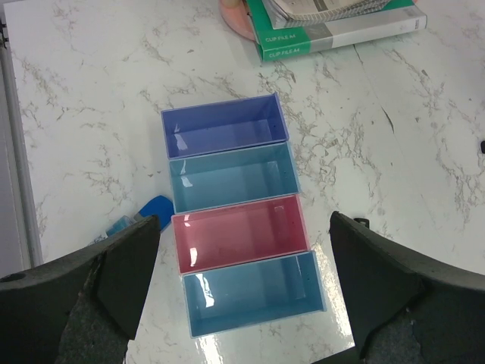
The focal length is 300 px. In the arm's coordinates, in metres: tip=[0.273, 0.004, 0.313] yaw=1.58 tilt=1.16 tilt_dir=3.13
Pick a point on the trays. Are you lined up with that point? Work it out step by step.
Trays: pixel (224, 129)
Spot straight below the gripper: (236, 252)
Error right in the image ≈ -0.020 m
Error up in the image ≈ 0.197 m
Image right, in the arm's axes = (cos(yaw), sin(yaw)) = (cos(1.58), sin(1.58)) = (-0.009, 1.000)
Image up, in the arm's axes = (-sin(yaw), cos(yaw)) = (-1.000, -0.009)
Move = error right × image right + error up × image up = -0.020 × (-0.009, 1.000) + 0.197 × (-1.000, -0.009) = (-0.197, -0.022) m
New position = tip + move = (0.273, 0.004) + (-0.197, -0.022) = (0.076, -0.018) m
Length of the move = √((-0.197)² + (-0.022)²) = 0.198 m
Lined up (within 0.02 m)? 0.198 ≥ 0.02, so no
